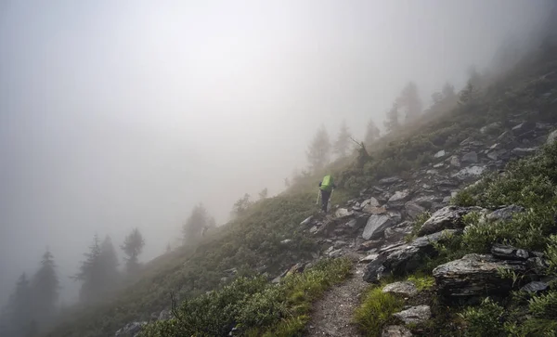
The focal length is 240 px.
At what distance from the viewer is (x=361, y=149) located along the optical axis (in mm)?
26453

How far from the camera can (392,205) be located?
60.2ft

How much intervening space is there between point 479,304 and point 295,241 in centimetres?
1369

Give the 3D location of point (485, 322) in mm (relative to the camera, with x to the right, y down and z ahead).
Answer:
(3733, 2785, 4332)

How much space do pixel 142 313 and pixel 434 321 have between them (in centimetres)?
2416

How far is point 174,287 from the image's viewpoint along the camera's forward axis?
71.3 feet

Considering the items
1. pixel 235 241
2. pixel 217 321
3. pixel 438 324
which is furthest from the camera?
pixel 235 241

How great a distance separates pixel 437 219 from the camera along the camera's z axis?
29.6ft

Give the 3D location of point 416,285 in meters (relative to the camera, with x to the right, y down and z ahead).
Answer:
(3.88, 3.29, 6.74)

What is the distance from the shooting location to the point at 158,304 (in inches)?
839

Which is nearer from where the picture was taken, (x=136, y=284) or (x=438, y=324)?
(x=438, y=324)

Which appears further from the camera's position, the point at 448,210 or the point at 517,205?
the point at 448,210

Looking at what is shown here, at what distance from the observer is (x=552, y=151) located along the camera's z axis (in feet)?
32.4

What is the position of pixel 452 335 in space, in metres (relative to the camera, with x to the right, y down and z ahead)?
(3.45, 3.31, 4.75)

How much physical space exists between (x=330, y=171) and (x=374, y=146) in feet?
36.0

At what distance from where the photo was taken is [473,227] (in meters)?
6.94

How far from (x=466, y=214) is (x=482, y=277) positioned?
367 cm

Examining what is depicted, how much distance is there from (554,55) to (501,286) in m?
52.5

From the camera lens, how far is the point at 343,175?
83.8 feet

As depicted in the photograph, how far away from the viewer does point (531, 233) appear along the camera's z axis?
5.91 m

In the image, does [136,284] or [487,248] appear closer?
[487,248]

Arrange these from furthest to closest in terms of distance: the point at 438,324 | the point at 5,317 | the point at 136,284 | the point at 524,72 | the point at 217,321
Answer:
the point at 5,317 → the point at 524,72 → the point at 136,284 → the point at 217,321 → the point at 438,324

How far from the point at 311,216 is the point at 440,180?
1088 centimetres
